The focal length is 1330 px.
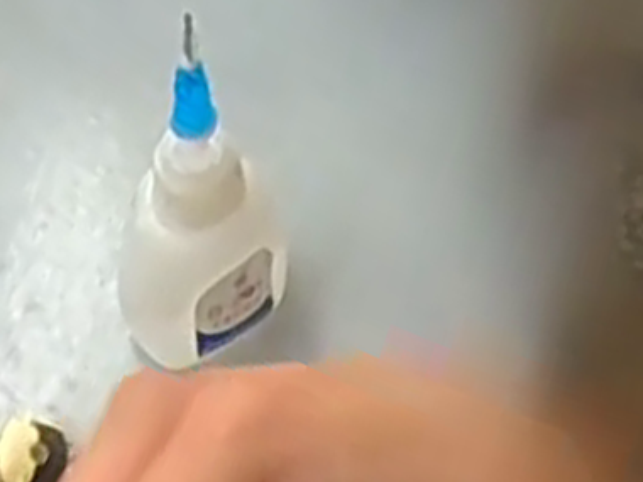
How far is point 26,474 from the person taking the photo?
263 mm

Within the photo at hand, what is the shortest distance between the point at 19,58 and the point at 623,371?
718 millimetres

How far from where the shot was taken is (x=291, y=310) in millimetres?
297

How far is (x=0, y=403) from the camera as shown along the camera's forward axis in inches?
11.26

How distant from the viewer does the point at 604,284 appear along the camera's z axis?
3.273 ft

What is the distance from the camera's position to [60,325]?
0.964ft

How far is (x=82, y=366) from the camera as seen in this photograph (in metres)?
0.29

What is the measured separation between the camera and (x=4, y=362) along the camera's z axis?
0.29m

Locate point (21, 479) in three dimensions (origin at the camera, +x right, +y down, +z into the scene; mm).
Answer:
(-58, 45, 263)

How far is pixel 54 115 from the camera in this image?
318mm

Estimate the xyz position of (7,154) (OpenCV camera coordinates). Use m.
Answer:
(-0.073, -0.020, 0.311)

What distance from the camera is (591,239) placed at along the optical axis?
3.321ft

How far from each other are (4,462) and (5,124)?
0.09 meters

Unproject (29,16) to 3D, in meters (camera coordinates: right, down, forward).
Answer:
(-0.073, -0.056, 0.331)
